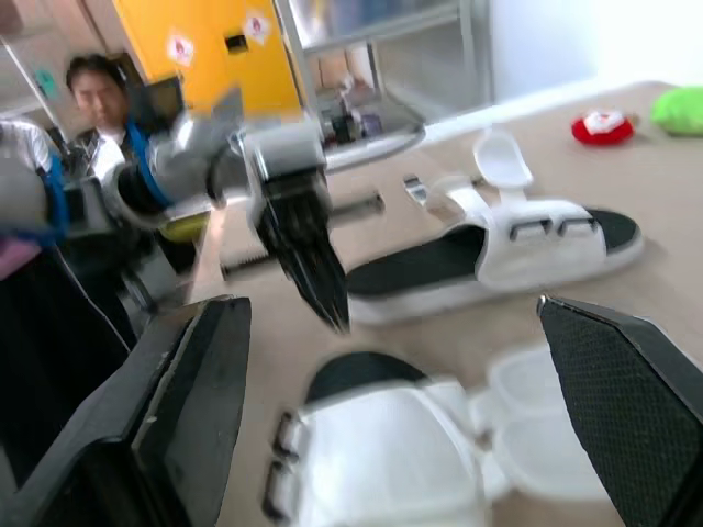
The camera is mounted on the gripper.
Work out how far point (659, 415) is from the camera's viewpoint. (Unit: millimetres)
About 63 mm.
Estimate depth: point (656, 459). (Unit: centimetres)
Roughly 6.4 cm from the viewpoint.
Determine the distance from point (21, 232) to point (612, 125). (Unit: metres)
Best guess: 0.653 m.
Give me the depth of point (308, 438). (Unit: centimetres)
Looks like 23.1 cm.
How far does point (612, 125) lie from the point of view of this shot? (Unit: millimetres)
Depth: 543 mm.
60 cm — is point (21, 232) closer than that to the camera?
Yes
